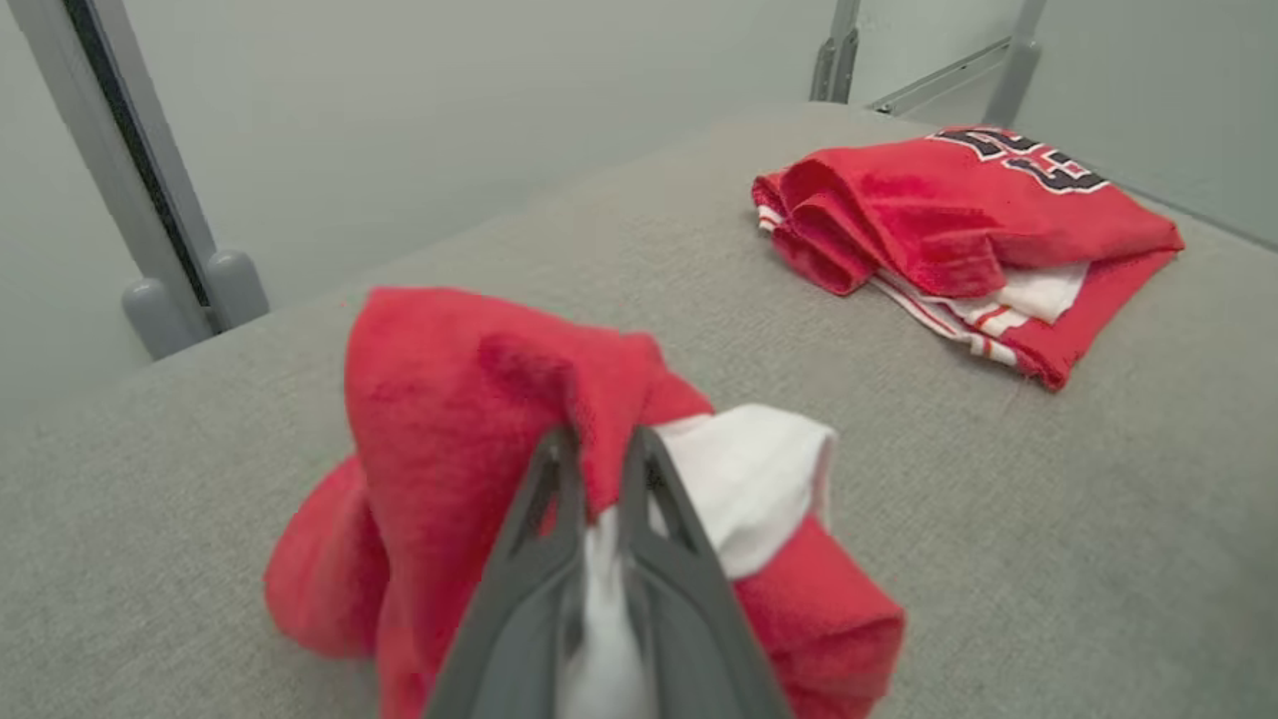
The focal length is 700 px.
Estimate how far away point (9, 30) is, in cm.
44.2
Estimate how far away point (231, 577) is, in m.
0.231
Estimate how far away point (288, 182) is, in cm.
62.4
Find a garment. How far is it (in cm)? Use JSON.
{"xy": [959, 218], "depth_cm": 33.3}
